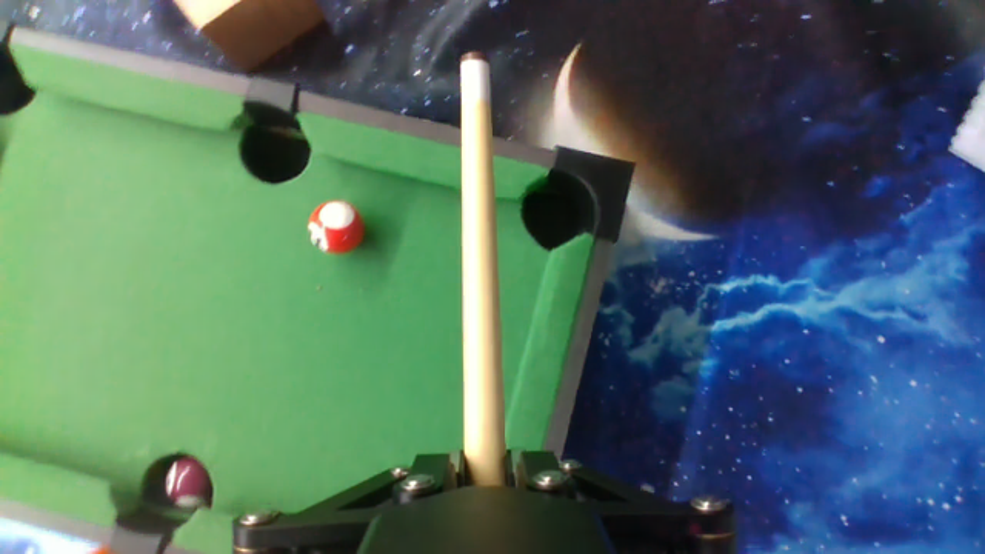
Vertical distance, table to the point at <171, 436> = 0.053 m.
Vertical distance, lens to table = 0.387 m.
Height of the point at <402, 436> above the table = 0.052 m.
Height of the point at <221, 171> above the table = 0.052 m.
